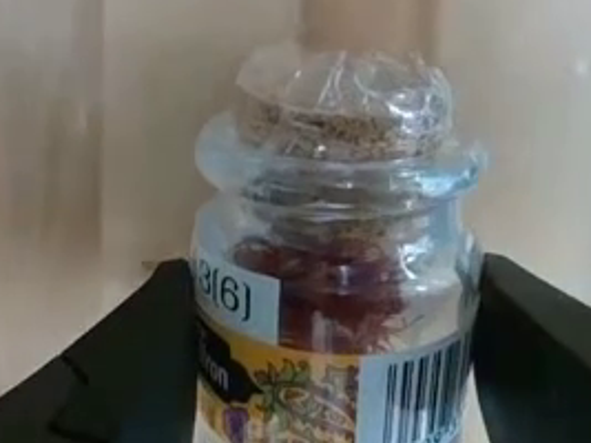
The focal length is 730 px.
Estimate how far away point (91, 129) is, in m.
0.123
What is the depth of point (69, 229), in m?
0.127
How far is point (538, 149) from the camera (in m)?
0.134
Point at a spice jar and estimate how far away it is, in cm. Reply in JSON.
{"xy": [335, 258], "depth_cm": 8.3}
